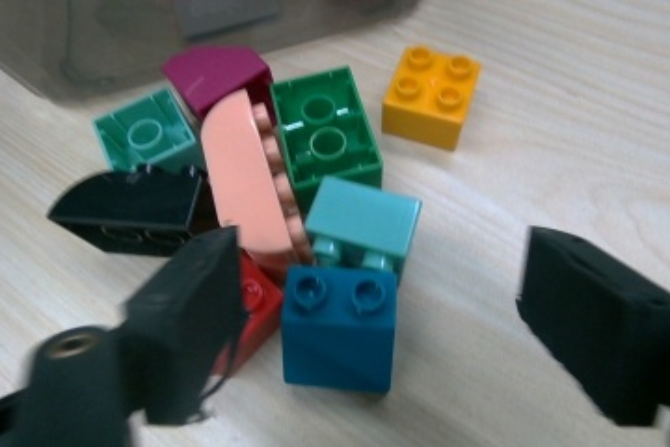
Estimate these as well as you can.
If the photo were rotated 90 degrees clockwise, which would be further left: the orange brick seen at (430, 92) or the pink brick seen at (246, 183)?
[A] the orange brick [B] the pink brick

[B] the pink brick

If the green brick seen at (326, 131) tows the orange brick seen at (430, 92) behind it, which way is the pair heading in the image, right or left?
[A] left [B] right

[A] left

Would pushing the green brick seen at (326, 131) to the left, as seen from the camera, move it toward the orange brick seen at (430, 92)?
[A] no [B] yes

[A] no

Counting pixel rows from the top of the image, which of the light teal brick seen at (369, 218) or the dark blue brick seen at (341, 326) has the higher row index?
[A] the light teal brick [B] the dark blue brick

[B] the dark blue brick

